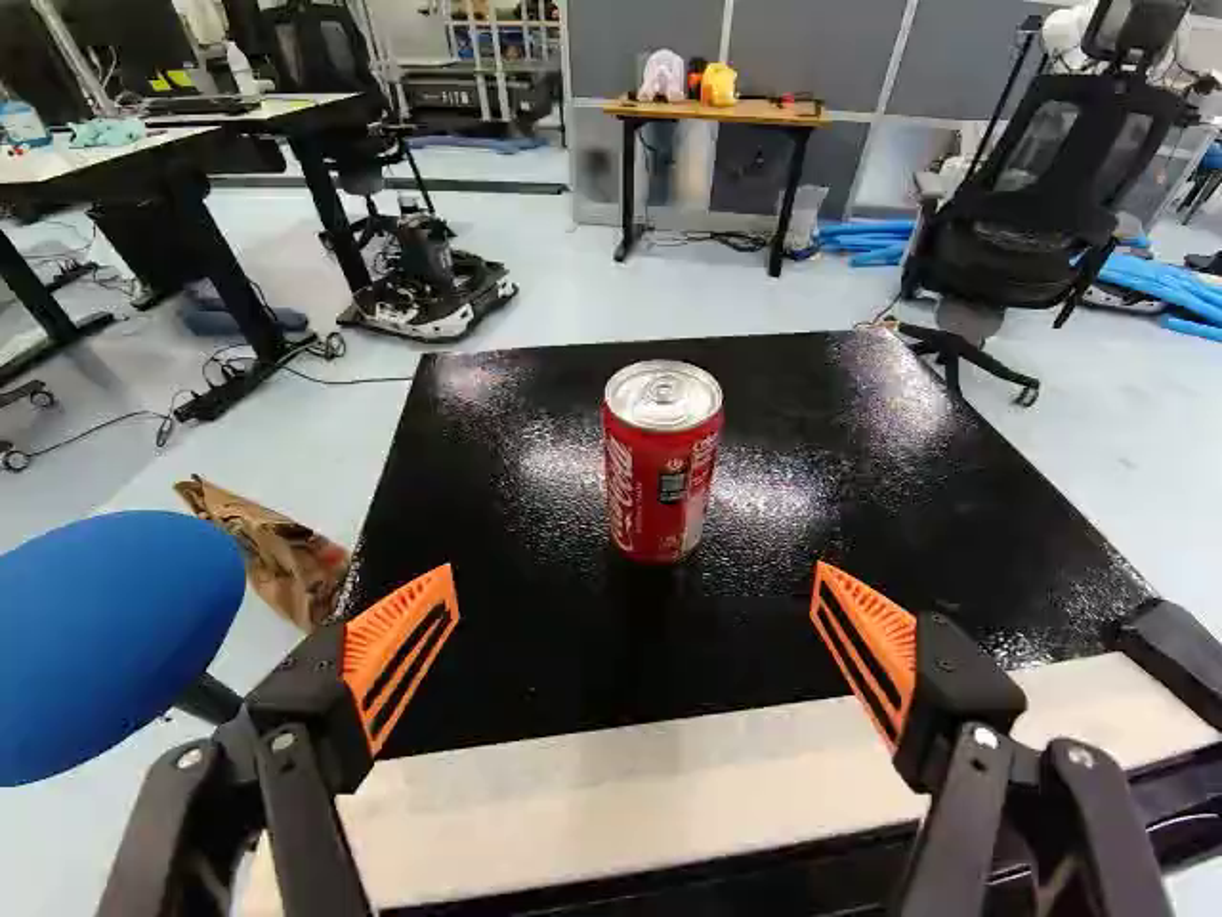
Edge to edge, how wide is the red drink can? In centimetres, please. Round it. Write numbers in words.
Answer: five centimetres
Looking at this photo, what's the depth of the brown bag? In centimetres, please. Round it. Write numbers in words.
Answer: ninety-one centimetres
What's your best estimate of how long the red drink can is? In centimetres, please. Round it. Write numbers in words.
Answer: eleven centimetres
